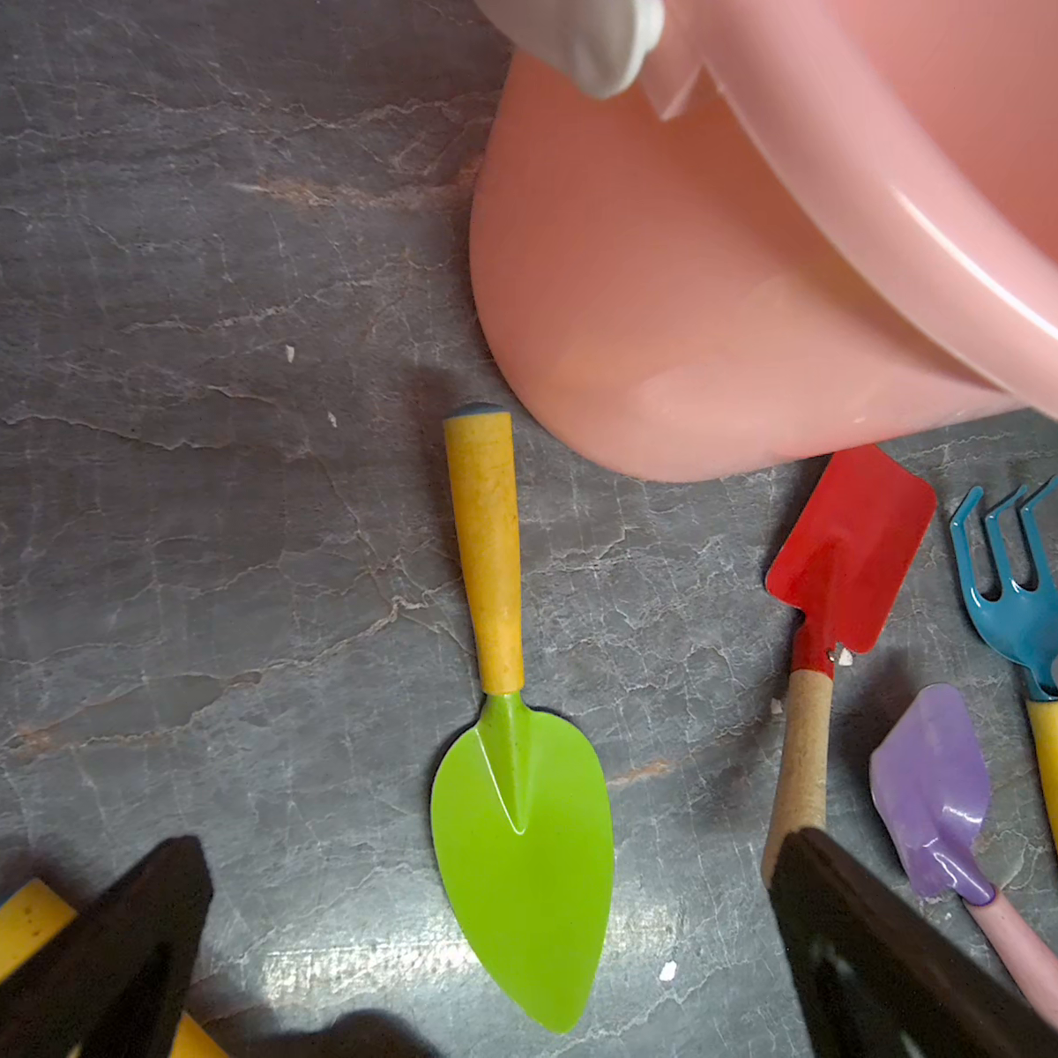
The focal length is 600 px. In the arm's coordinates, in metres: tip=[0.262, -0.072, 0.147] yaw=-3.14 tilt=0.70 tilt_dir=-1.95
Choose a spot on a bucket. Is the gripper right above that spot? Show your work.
Bucket: pixel (889, 222)
Where the gripper would land: (381, 730)
Offset right in the image ≈ 0.042 m
Offset up in the image ≈ 0.085 m
Image right, in the arm's axes = (cos(yaw), sin(yaw)) = (cos(-3.14), sin(-3.14)) = (-1.000, -0.002)
Image up, in the arm's axes = (-sin(yaw), cos(yaw)) = (0.002, -1.000)
Move = offset right * image right + offset up * image up = 0.042 * (-1.000, -0.002) + 0.085 * (0.002, -1.000) = (-0.042, -0.085) m
Target = tip + move = (0.262, -0.072) + (-0.042, -0.085) = (0.220, -0.157) m
Distance to move = sqrt((-0.042)^2 + (-0.085)^2) = 0.095 m
Lined up (within 0.02 m)? 0.095 >= 0.02, so no
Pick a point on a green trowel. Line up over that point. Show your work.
Green trowel: pixel (525, 843)
Where the gripper would land: (381, 730)
Offset right in the image ≈ 0.057 m
Offset up in the image ≈ -0.042 m
Image right, in the arm's axes = (cos(yaw), sin(yaw)) = (cos(-3.14), sin(-3.14)) = (-1.000, -0.002)
Image up, in the arm's axes = (-sin(yaw), cos(yaw)) = (0.002, -1.000)
Move = offset right * image right + offset up * image up = 0.057 * (-1.000, -0.002) + (-0.042) * (0.002, -1.000) = (-0.057, 0.042) m
Target = tip + move = (0.262, -0.072) + (-0.057, 0.042) = (0.205, -0.030) m
Distance to move = sqrt((-0.057)^2 + 0.042^2) = 0.071 m
Lined up before moving (within 0.02 m)? 0.071 >= 0.02, so no
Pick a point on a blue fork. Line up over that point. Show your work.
Blue fork: pixel (1018, 619)
Where the gripper would land: (381, 730)
Offset right in the image ≈ 0.350 m
Offset up in the image ≈ 0.041 m
Image right, in the arm's axes = (cos(yaw), sin(yaw)) = (cos(-3.14), sin(-3.14)) = (-1.000, -0.002)
Image up, in the arm's axes = (-sin(yaw), cos(yaw)) = (0.002, -1.000)
Move = offset right * image right + offset up * image up = 0.350 * (-1.000, -0.002) + 0.041 * (0.002, -1.000) = (-0.350, -0.042) m
Target = tip + move = (0.262, -0.072) + (-0.350, -0.042) = (-0.088, -0.114) m
Distance to move = sqrt((-0.350)^2 + (-0.042)^2) = 0.353 m
Lined up before moving (within 0.02 m)? 0.353 >= 0.02, so no
